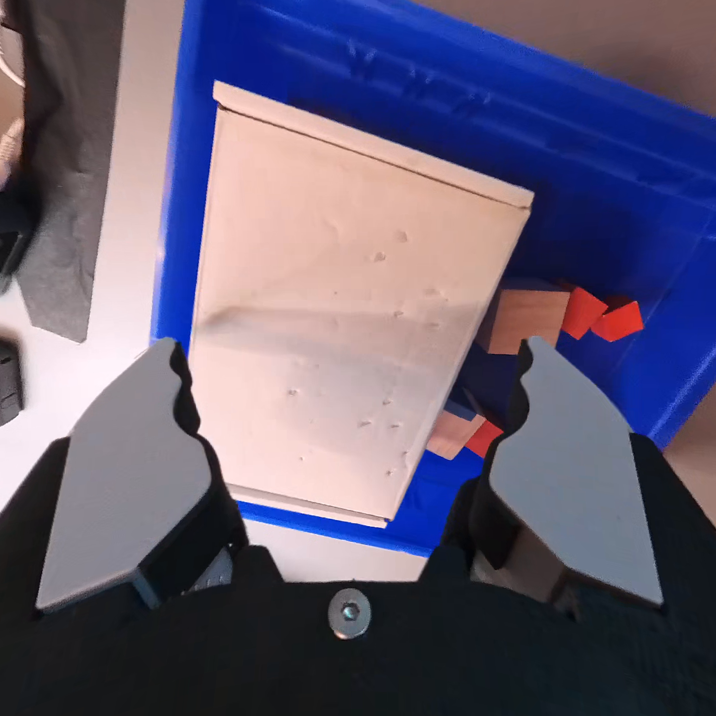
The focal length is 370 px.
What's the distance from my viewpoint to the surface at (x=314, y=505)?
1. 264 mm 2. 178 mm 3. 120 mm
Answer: 2.
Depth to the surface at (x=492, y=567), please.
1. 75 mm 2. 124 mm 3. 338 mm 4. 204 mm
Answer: 1.
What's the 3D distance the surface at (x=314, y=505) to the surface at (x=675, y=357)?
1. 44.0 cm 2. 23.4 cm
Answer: 2.
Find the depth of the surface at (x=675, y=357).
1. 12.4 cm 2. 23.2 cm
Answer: 2.
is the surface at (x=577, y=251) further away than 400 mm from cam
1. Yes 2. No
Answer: 2.
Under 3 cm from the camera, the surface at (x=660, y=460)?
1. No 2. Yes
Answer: 1.
